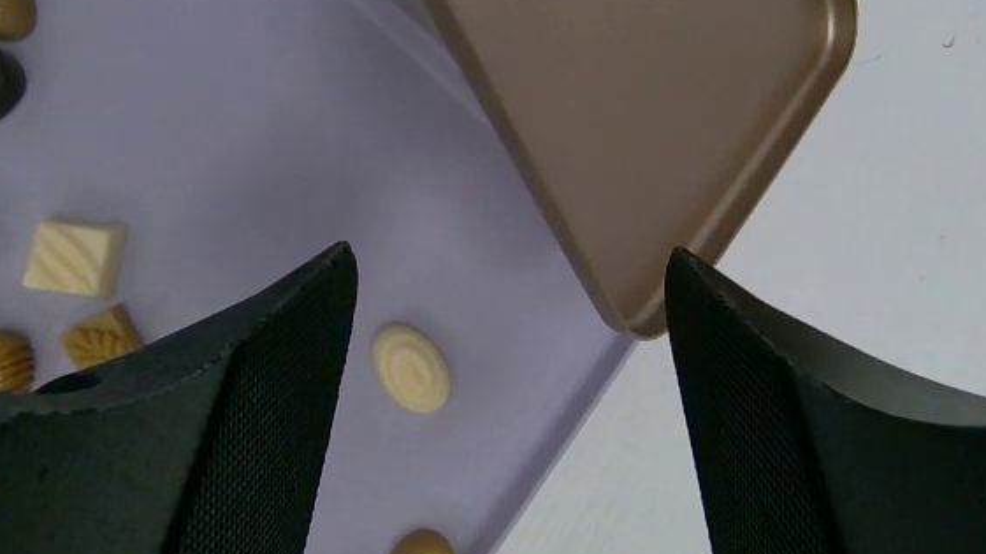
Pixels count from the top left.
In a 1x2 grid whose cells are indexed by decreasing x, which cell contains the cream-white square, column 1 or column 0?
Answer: column 1
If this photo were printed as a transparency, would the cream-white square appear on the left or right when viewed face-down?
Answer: right
